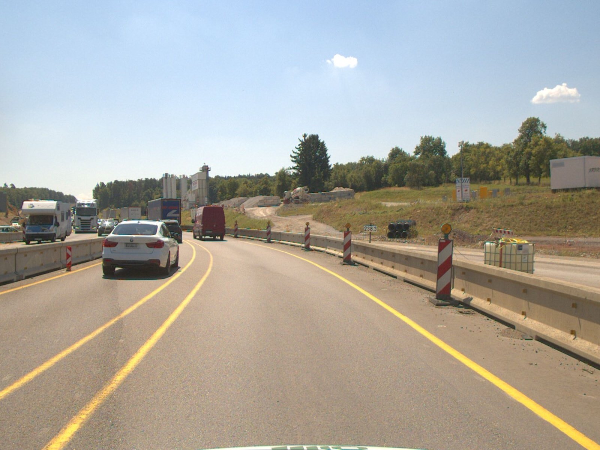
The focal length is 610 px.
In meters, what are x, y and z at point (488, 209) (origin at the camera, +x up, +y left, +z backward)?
(1.43, -18.80, -60.72)

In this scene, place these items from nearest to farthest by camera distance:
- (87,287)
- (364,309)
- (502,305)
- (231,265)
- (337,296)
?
(502,305) < (364,309) < (337,296) < (87,287) < (231,265)

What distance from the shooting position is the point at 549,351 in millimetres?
7288

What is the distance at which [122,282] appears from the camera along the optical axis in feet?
48.4

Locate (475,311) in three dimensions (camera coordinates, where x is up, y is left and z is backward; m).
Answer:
(-1.42, -3.03, -10.55)

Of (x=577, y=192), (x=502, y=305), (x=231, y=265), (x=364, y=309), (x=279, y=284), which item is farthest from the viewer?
(x=577, y=192)

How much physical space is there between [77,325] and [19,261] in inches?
312

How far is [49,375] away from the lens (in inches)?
230

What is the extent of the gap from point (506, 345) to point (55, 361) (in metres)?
5.37

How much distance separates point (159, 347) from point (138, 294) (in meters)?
5.18

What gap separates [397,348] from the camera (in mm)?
7469

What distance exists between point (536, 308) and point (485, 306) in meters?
1.78

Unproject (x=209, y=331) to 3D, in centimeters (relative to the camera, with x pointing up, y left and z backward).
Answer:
(-140, 124, -831)

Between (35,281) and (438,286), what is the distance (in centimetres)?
969

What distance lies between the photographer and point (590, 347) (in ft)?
22.8

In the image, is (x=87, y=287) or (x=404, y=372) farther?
(x=87, y=287)

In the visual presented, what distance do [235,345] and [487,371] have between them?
291 centimetres

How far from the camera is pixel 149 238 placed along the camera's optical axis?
613 inches

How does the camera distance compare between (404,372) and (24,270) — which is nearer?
(404,372)

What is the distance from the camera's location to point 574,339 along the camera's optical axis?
23.9 feet

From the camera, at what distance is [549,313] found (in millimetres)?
8170

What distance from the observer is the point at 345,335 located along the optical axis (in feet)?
26.9
